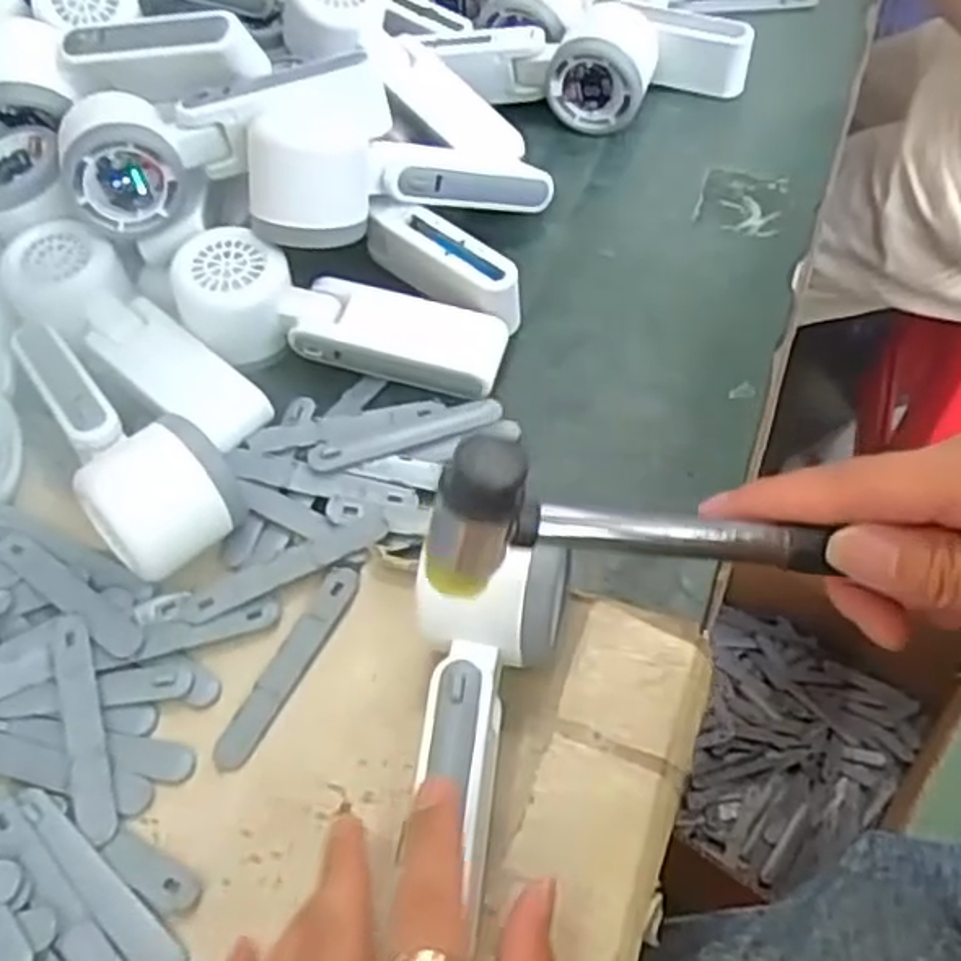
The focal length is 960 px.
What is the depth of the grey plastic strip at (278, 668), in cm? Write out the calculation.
Endpoints: (358, 562), (222, 771)
Physical span ≈ 10.5 cm
Span in the image = √((358 − 222)² + (771 − 562)²) = 249 px
Depth = focal length × physical span ÷ span in the image = 960 × 10.5 ÷ 249 = 40.5 cm
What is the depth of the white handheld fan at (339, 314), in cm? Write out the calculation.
Endpoints: (168, 270), (494, 388)
Physical span ≈ 17.5 cm
Span in the image = √((494 − 168)² + (388 − 270)²) = 347 px
Depth = focal length × physical span ÷ span in the image = 960 × 17.5 ÷ 347 = 48.4 cm
